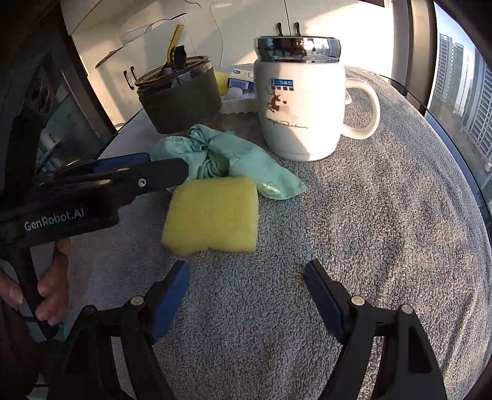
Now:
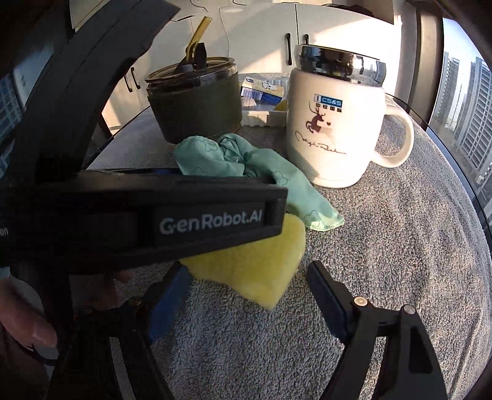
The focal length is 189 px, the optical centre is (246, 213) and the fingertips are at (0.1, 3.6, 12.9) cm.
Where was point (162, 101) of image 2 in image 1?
[147, 102]
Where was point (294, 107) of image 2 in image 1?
[258, 92]
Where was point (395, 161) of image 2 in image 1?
[366, 132]
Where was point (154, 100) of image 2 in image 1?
[144, 100]
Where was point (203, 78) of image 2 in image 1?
[180, 77]
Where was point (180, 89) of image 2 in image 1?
[161, 90]
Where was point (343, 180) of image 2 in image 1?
[313, 154]
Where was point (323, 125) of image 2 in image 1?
[280, 104]
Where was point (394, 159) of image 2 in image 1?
[364, 131]
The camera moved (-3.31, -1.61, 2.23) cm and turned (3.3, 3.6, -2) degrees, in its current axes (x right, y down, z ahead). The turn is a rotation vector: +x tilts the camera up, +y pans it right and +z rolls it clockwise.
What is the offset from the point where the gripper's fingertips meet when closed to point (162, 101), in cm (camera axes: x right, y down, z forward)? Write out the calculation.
In image 1: (147, 102)
Lens distortion: too large to triangulate
Depth ≈ 12.5 cm
Right of the camera ≈ -6.9 cm
Down from the camera ≈ -9.3 cm
From the fingertips = (right, down, depth) - fingertips = (-6.9, -9.3, 12.5) - (0.1, 3.6, 12.9) = (-7.0, -12.9, -0.4) cm
Between the fingers? no
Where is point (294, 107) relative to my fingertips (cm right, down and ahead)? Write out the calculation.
In image 1: (258, 92)
Lens distortion: too large to triangulate
Depth ≈ 13.1 cm
Right of the camera ≈ 3.8 cm
Down from the camera ≈ -8.5 cm
From the fingertips = (right, down, depth) - fingertips = (3.8, -8.5, 13.1) - (0.1, 3.6, 12.9) = (3.7, -12.1, 0.2) cm
Between the fingers? no
